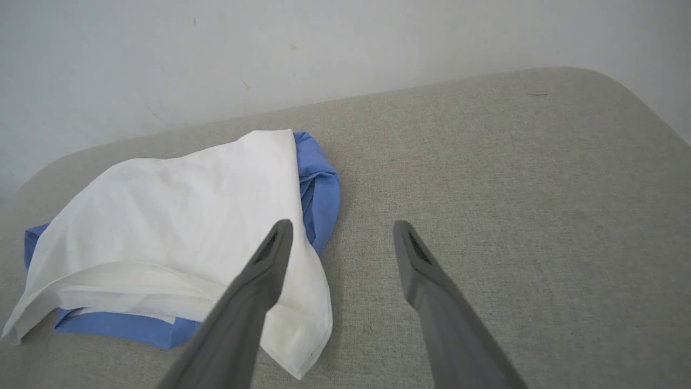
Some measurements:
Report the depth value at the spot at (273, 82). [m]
0.529
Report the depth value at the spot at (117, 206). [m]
0.286
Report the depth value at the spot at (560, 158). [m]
0.231
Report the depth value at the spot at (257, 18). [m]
0.434
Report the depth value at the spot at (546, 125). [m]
0.262
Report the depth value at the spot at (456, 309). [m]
0.067
